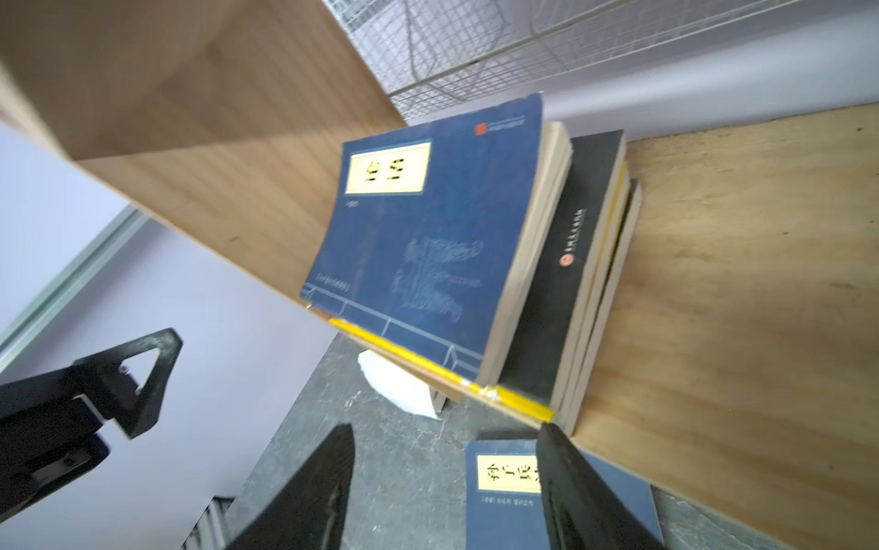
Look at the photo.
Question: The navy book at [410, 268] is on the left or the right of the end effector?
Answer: left

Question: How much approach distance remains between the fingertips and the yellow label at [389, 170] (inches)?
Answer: 6.6

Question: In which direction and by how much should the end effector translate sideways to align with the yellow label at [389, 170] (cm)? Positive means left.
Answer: 3.7

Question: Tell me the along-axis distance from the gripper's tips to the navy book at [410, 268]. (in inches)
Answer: 4.2

